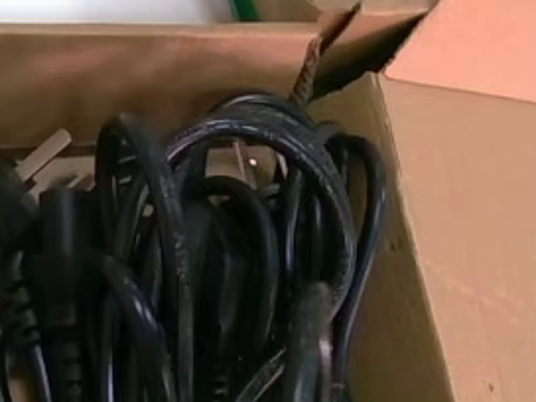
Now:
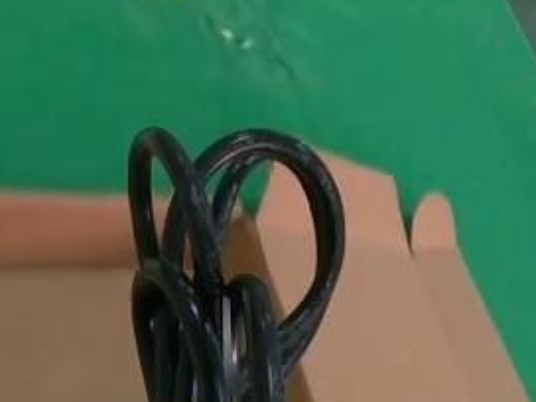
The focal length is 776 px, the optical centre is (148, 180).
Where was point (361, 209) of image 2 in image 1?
out of view
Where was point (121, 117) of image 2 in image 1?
out of view
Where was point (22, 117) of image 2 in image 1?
out of view
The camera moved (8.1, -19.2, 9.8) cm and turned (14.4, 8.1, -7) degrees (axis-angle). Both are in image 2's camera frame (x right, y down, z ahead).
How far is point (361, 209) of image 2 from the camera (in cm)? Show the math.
Match in image 1: out of view, so can't triangulate
Depth by eye ~ 46.6 cm
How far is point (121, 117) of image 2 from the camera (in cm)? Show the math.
Match in image 1: out of view, so can't triangulate
Depth by eye ~ 45.1 cm
